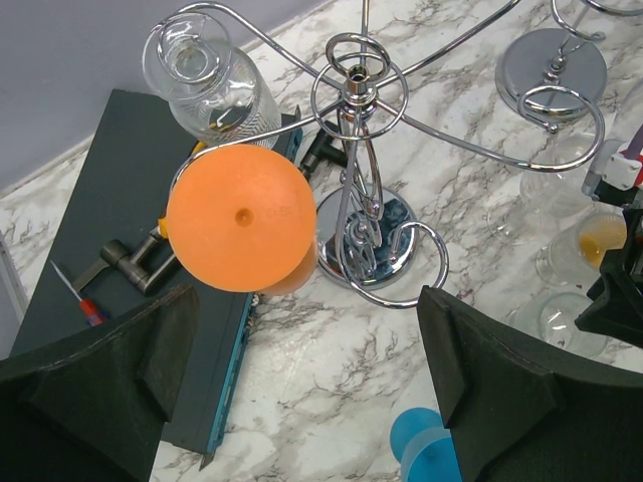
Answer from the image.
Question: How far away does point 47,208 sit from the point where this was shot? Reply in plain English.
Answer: The scene depth at point 47,208 is 59.7 cm.

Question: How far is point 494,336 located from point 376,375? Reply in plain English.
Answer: Measured point to point, point 494,336 and point 376,375 are 42.9 cm apart.

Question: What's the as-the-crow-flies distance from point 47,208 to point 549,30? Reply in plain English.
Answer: The actual distance between point 47,208 and point 549,30 is close to 79.5 cm.

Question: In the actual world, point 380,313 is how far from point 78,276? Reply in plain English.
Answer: A string stretched from point 380,313 to point 78,276 would measure 39.8 cm.

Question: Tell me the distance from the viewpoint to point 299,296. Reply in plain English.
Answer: As far as I can tell, point 299,296 is 52.9 cm from the camera.

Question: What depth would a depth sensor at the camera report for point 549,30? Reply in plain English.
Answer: The camera's distance to point 549,30 comes out to 56.8 cm.

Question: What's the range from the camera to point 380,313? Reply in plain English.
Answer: Relative to the camera, point 380,313 sits at a depth of 51.4 cm.

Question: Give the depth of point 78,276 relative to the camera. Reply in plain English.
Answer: Point 78,276 lies at roughly 51.2 cm from the camera.

